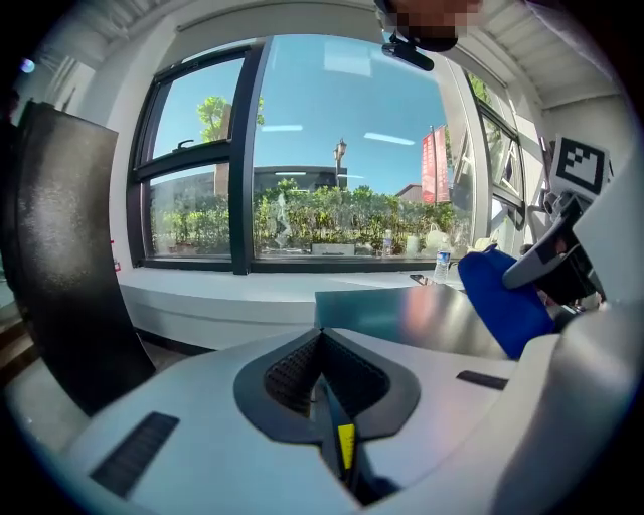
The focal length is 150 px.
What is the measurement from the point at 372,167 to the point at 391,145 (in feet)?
0.703

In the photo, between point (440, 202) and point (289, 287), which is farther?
point (440, 202)

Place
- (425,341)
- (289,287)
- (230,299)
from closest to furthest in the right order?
(425,341) < (230,299) < (289,287)

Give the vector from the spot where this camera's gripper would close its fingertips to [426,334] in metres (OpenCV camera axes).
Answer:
(0.176, 0.085, 0.106)

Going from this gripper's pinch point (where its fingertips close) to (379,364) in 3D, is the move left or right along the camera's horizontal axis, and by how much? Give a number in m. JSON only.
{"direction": "right", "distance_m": 0.019}

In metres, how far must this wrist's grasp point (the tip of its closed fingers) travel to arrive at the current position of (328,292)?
0.277

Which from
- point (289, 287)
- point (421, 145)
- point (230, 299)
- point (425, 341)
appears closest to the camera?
point (425, 341)

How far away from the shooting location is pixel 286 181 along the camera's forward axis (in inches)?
30.80

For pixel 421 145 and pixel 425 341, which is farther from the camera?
pixel 421 145

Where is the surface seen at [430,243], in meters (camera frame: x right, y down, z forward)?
(0.774, -0.079, 0.937)

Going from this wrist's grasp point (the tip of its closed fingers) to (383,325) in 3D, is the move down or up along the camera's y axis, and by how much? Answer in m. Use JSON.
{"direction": "down", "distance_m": 0.075}

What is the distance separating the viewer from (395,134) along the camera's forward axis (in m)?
0.754

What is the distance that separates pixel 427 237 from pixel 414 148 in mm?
612

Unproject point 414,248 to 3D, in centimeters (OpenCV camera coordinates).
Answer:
(63.2, -4.1, 93.3)

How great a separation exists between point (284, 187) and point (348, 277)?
597 mm

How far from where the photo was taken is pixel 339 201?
831mm

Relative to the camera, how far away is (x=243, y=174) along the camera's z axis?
0.633m

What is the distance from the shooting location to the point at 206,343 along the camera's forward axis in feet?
1.806

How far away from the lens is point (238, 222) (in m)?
0.677

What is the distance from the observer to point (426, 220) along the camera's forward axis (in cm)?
89.9

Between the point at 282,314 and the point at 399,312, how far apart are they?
398mm

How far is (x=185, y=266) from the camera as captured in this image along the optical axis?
2.408 ft

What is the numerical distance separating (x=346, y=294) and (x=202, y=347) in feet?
2.437

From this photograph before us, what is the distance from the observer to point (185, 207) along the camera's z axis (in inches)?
29.18

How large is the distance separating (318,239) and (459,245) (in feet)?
3.696

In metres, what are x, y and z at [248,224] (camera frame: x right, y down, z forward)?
(-0.378, -0.158, 0.742)

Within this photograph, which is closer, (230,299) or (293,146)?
(230,299)
